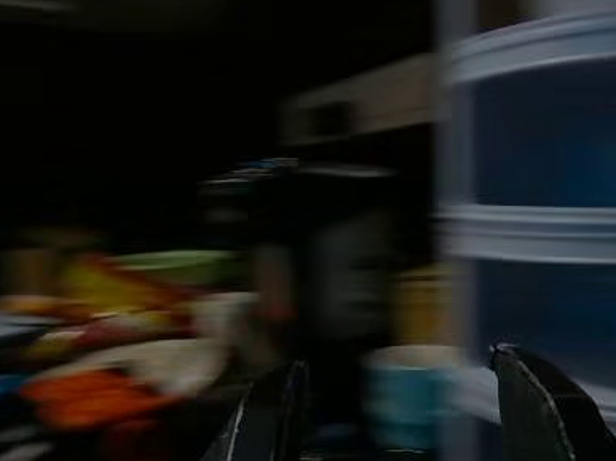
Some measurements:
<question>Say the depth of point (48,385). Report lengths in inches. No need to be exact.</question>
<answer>21 inches</answer>
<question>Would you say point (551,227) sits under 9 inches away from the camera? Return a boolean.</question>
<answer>False</answer>
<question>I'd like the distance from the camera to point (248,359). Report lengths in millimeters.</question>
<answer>660 millimeters</answer>
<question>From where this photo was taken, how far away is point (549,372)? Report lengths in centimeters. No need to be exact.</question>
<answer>10 centimeters</answer>
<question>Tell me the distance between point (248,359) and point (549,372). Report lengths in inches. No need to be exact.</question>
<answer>23 inches</answer>
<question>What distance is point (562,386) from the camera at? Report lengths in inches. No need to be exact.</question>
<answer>3 inches</answer>
